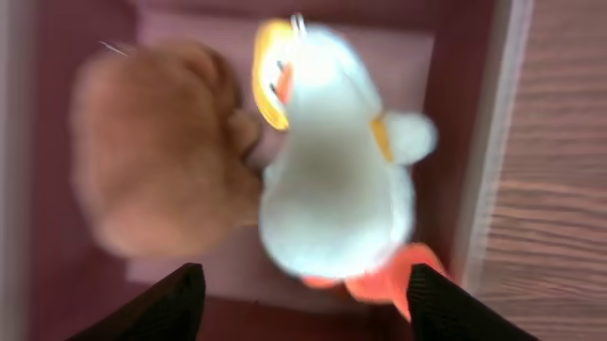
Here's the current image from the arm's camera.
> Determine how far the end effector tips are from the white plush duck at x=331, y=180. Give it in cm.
approx 5.6 cm
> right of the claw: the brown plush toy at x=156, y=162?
Nope.
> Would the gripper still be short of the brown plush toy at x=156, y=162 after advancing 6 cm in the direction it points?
Nope.
